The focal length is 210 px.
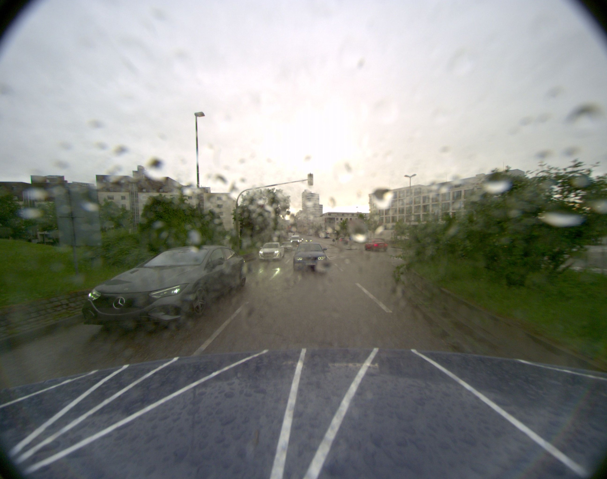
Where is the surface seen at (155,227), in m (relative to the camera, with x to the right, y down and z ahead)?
(-6.78, -0.64, 9.69)

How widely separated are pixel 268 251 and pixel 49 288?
11.9 metres

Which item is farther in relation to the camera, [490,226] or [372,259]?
[372,259]

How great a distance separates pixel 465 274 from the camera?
5439mm

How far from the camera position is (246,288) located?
7785mm

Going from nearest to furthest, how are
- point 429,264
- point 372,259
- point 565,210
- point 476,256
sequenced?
1. point 565,210
2. point 476,256
3. point 429,264
4. point 372,259

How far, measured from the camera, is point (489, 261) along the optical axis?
396 cm

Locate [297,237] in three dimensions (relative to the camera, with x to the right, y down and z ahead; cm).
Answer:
(-176, -110, 5119)

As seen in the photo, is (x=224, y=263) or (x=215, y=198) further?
(x=215, y=198)

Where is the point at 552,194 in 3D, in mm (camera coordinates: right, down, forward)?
(3793, -729, 3258)

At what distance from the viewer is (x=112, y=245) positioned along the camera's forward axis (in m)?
8.80

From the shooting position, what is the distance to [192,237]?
12.0 m

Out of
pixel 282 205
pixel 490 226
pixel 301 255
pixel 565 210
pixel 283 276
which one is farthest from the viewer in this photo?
pixel 282 205

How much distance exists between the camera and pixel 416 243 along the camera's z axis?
7893 millimetres

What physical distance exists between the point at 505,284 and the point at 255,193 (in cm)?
3245

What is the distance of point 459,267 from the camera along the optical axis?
5946mm

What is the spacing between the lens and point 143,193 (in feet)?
236

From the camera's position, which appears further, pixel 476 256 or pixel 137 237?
pixel 137 237

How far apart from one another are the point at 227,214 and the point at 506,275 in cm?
7987

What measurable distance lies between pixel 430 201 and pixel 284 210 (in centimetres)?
6370

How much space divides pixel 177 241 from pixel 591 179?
42.1 feet

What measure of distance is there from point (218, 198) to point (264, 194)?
2024 inches

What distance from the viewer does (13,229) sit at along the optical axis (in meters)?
47.0
